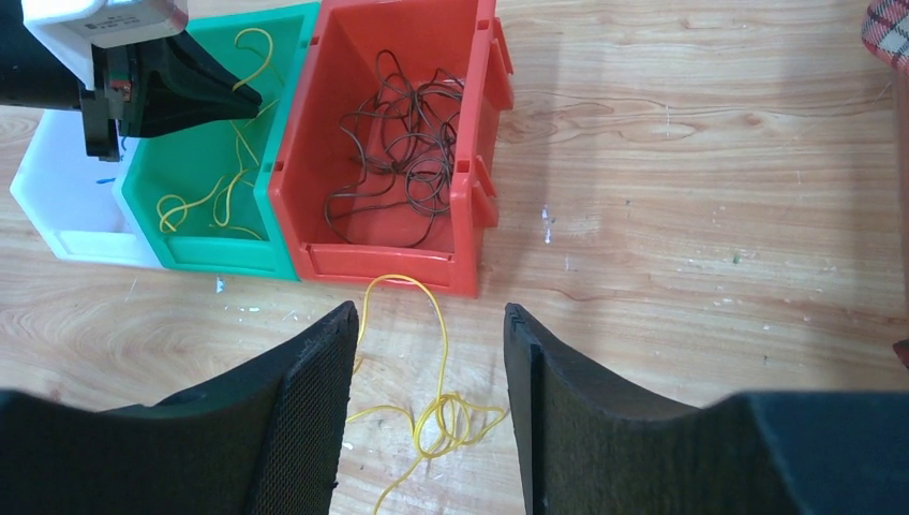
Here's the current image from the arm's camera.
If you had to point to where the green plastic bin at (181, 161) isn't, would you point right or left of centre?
Right

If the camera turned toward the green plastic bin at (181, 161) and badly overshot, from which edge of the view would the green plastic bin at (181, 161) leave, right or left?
Right

